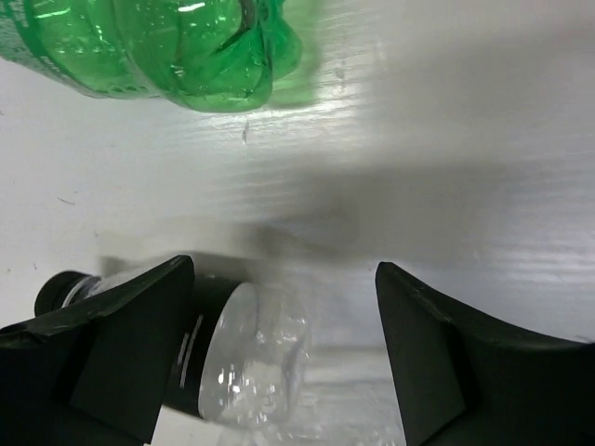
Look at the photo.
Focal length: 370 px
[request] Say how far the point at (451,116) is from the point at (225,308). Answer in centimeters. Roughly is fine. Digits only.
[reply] 12
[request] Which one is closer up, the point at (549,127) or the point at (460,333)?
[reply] point at (460,333)
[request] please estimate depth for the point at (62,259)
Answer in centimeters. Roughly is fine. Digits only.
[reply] 22
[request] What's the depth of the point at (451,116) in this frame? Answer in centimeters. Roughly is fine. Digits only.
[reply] 15
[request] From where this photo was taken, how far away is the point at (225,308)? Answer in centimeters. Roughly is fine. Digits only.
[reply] 16
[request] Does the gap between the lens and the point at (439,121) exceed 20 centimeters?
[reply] Nope
